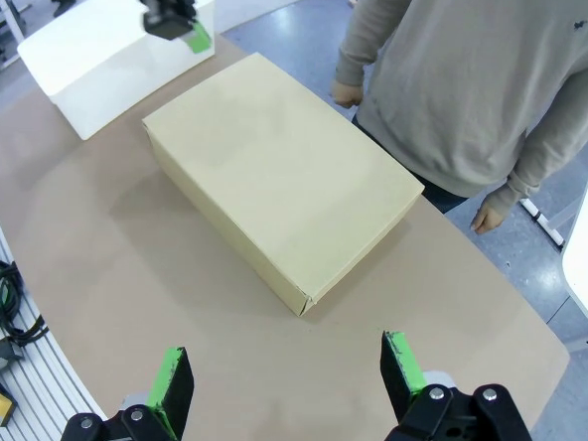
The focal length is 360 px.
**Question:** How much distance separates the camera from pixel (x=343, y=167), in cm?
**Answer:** Roughly 45.6 cm

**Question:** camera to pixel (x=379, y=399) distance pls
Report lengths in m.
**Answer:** Roughly 0.447 m

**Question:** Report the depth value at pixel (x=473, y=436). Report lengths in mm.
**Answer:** Roughly 85 mm

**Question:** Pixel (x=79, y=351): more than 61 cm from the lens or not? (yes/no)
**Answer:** No

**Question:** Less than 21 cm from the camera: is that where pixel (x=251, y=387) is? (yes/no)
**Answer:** No

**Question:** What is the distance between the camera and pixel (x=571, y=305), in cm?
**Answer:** Roughly 143.0 cm

